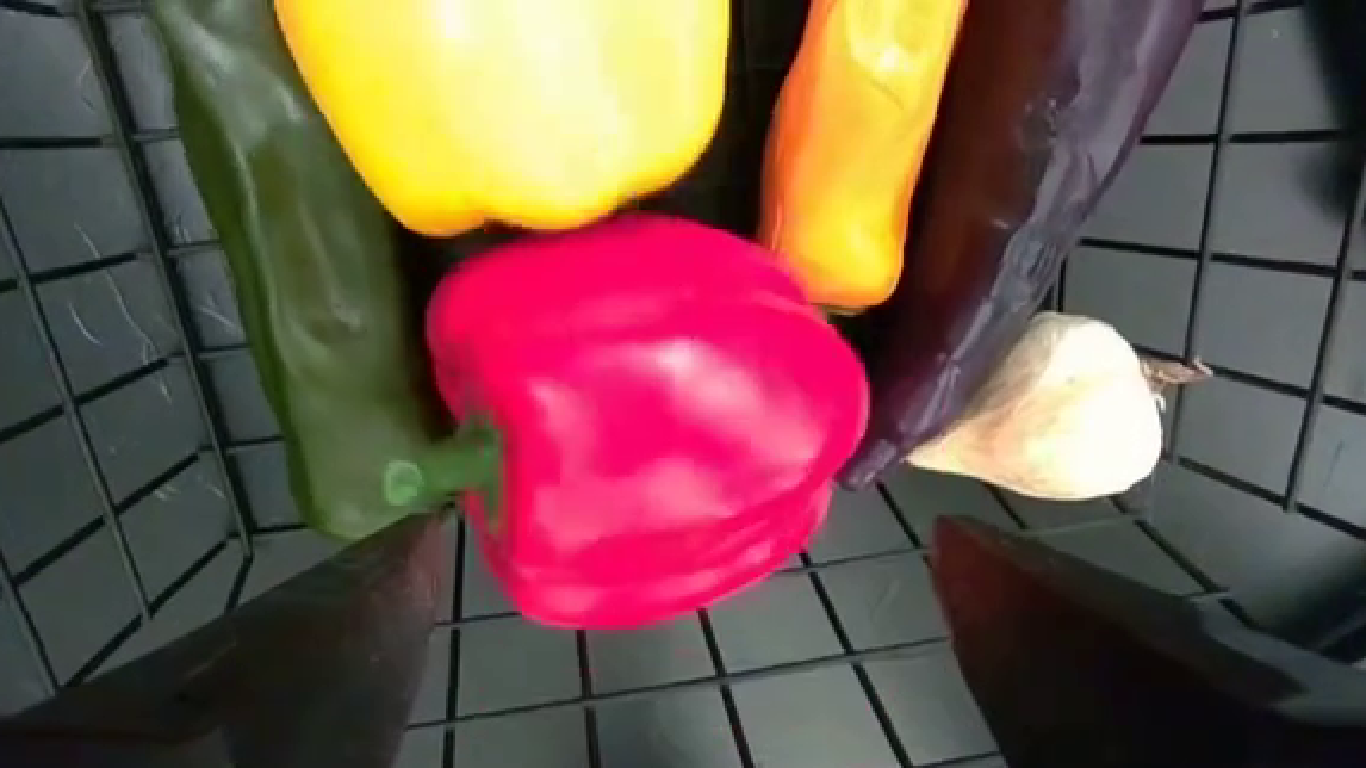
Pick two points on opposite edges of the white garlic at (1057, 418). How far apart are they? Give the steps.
Actual span: about 4.5 cm
Edge pixels: (1026, 494), (1098, 320)
Apparent span = sqrt((1098 - 1026)^2 + (494 - 320)^2) = 188 px
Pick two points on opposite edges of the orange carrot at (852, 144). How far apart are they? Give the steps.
Actual span: about 3.2 cm
Edge pixels: (771, 124), (921, 161)
Apparent span = sqrt((921 - 771)^2 + (161 - 124)^2) = 154 px
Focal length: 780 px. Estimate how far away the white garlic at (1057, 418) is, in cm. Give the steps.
Depth = focal length * actual span / apparent span = 780 * 4.5 / 188 = 18.7 cm
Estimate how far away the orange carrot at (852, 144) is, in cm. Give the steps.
Depth = focal length * actual span / apparent span = 780 * 3.2 / 154 = 16.2 cm
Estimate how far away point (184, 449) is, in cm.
19.9
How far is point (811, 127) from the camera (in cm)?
15.9
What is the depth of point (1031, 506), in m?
0.236
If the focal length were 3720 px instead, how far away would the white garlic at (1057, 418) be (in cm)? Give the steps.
Depth = focal length * actual span / apparent span = 3720 * 4.5 / 188 = 89.0 cm
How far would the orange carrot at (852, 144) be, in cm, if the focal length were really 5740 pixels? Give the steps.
Depth = focal length * actual span / apparent span = 5740 * 3.2 / 154 = 119.3 cm
